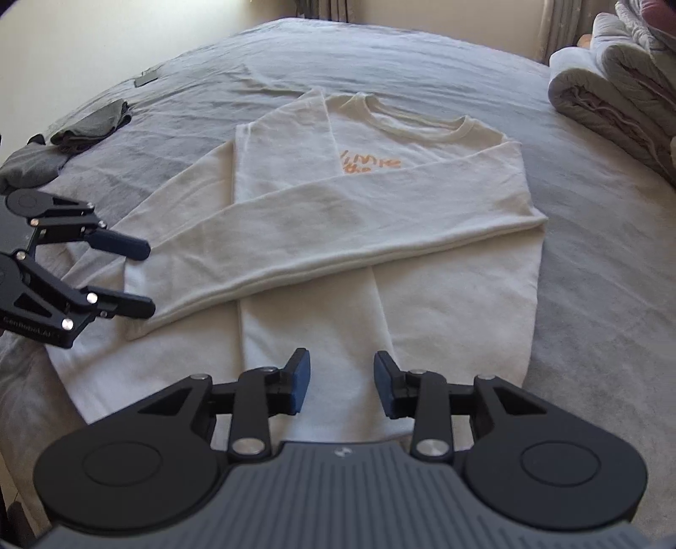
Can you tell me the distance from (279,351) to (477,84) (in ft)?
2.194

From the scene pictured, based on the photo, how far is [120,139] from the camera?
16.33 inches

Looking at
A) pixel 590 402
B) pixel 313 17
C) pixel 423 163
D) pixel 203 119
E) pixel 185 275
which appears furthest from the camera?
pixel 313 17

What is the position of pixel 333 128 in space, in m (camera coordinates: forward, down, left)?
(0.350, -0.184, 0.009)

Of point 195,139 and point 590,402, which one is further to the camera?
point 195,139

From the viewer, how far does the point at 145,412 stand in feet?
0.199

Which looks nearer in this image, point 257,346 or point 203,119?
point 257,346

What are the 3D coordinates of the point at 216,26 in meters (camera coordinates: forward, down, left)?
(1.498, -1.739, 0.845)

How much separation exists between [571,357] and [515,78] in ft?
2.679

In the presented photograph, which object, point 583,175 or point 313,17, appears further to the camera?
point 313,17

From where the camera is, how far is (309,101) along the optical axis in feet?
1.210

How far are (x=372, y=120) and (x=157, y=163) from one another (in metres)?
0.285

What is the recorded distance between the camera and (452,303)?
0.194m

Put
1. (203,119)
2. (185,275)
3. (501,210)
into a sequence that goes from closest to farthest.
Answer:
(185,275)
(501,210)
(203,119)

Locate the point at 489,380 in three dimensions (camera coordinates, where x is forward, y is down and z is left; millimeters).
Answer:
(82, 29, -44)

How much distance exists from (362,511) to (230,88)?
2.183 ft

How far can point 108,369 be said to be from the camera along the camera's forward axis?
0.533 ft

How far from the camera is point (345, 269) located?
0.206m

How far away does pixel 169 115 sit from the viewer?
1.494ft

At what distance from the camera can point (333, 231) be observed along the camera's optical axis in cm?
23.1

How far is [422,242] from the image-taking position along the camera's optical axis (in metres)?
0.217

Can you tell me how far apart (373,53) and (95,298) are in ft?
2.798

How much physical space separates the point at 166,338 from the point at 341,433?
12.8cm
